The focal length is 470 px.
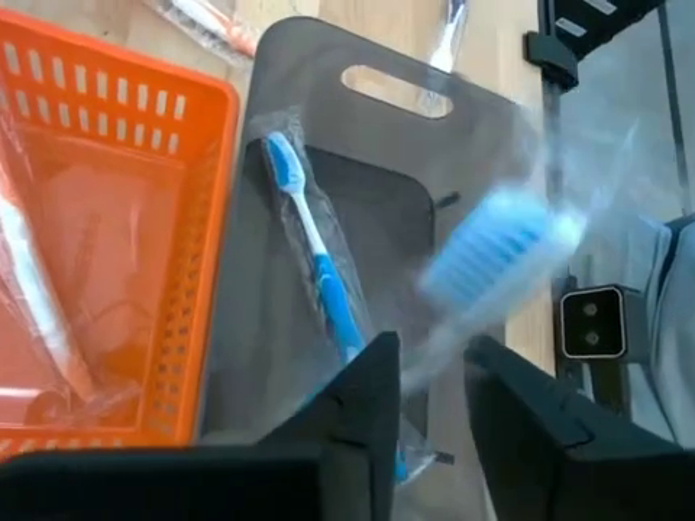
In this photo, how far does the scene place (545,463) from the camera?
0.062m

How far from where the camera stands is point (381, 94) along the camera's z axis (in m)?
0.222

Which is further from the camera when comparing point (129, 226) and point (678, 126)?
point (678, 126)

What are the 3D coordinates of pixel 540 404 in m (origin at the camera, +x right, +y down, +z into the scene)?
(0.029, 0.021, 0.067)

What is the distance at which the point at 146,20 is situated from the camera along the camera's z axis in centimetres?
24.1

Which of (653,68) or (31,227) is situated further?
(653,68)

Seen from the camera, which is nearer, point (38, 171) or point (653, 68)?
point (38, 171)

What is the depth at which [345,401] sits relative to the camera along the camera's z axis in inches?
2.78

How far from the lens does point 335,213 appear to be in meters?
0.256

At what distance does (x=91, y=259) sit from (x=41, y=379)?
51 mm

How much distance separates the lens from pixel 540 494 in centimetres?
6.3

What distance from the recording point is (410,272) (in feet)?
0.884

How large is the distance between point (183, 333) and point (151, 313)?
0.157 ft

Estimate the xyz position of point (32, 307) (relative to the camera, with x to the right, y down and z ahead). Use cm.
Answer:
(-10.9, 1.6, 17.1)

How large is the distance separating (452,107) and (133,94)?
139 mm

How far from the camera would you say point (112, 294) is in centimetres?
20.8

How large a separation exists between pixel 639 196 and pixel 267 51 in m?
1.895
